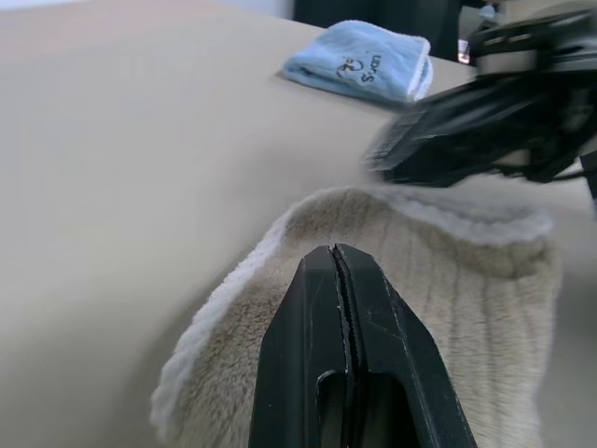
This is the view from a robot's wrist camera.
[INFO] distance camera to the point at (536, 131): 142mm
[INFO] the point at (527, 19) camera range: 142mm
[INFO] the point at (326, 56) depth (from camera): 432mm
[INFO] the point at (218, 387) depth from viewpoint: 92mm
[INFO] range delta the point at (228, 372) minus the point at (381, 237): -55mm
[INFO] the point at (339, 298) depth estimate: 71mm
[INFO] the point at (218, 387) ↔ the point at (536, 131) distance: 146mm
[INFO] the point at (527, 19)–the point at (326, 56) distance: 319mm
